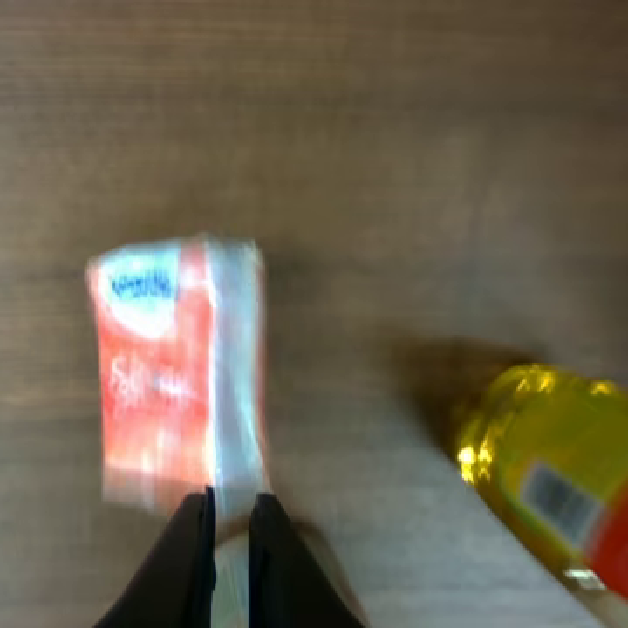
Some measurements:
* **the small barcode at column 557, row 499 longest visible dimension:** 3 cm
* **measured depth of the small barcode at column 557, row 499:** 18 cm
